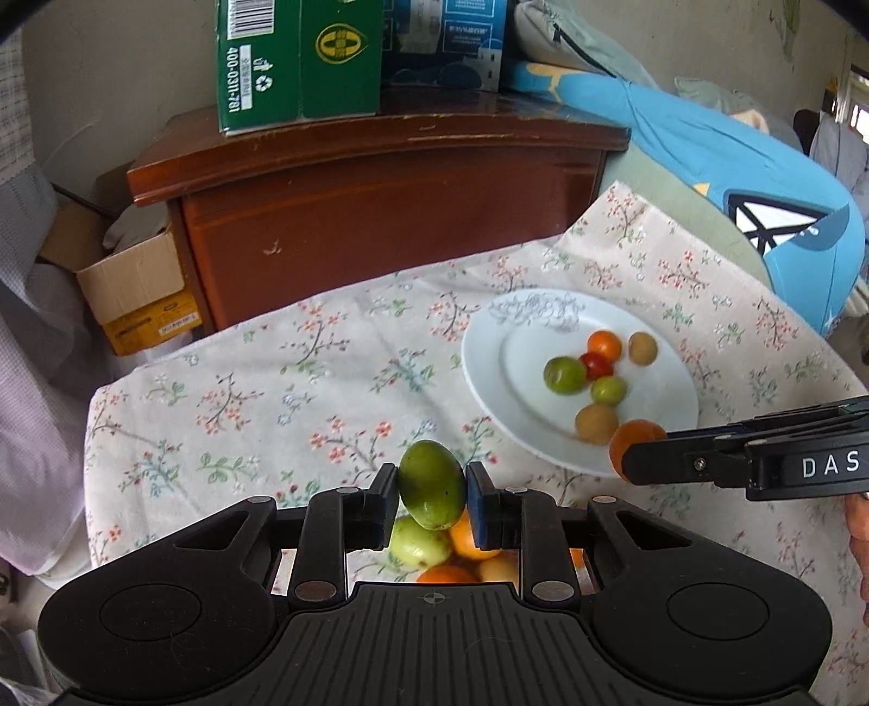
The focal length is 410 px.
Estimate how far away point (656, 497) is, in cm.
23.8
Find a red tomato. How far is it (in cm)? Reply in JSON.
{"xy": [598, 366], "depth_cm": 29.7}
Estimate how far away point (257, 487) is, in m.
0.231
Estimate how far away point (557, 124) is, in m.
0.318
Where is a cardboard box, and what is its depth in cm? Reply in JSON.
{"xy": [291, 60], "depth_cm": 19.1}
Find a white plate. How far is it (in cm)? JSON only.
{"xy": [529, 327], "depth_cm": 34.6}
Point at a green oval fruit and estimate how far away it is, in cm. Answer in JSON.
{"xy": [433, 491], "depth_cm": 14.2}
